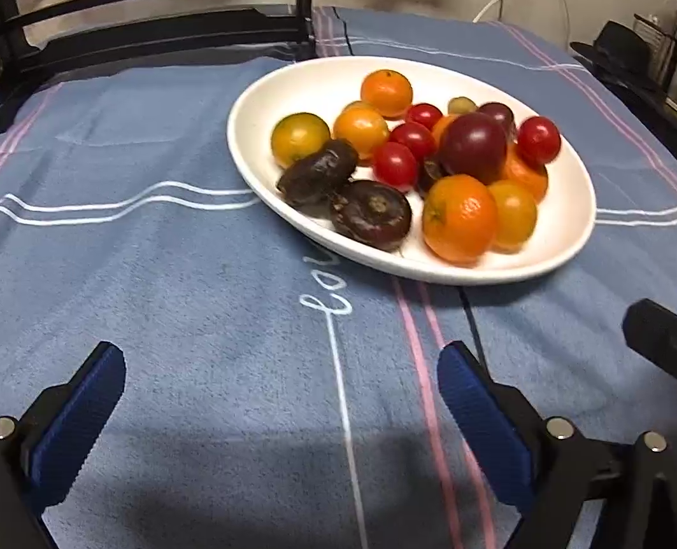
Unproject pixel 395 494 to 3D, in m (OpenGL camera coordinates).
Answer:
(0.025, -0.087, -0.136)

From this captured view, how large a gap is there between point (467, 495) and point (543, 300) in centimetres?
11.7

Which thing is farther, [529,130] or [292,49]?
[292,49]

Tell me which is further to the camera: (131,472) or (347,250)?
(347,250)

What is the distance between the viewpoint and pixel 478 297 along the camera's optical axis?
0.653 ft

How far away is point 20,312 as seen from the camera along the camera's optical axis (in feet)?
0.517

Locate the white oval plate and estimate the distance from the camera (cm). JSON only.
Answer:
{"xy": [567, 240], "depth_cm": 20.1}

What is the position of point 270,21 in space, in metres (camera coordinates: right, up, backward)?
(-0.062, 0.258, -0.336)

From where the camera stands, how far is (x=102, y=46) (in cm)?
30.7

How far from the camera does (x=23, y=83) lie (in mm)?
295

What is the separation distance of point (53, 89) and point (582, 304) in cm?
52.9

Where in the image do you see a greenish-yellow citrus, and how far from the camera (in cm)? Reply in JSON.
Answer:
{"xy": [300, 138], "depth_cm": 21.4}

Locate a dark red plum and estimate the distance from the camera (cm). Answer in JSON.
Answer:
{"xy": [474, 148], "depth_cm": 19.0}

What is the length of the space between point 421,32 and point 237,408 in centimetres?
55.5

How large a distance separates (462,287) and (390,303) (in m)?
0.043

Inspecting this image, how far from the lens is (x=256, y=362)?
16.4 centimetres

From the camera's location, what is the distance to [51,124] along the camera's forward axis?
10.64 inches

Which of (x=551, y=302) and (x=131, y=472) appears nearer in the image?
(x=131, y=472)

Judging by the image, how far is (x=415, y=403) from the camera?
162 millimetres

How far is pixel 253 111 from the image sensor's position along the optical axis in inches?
9.76
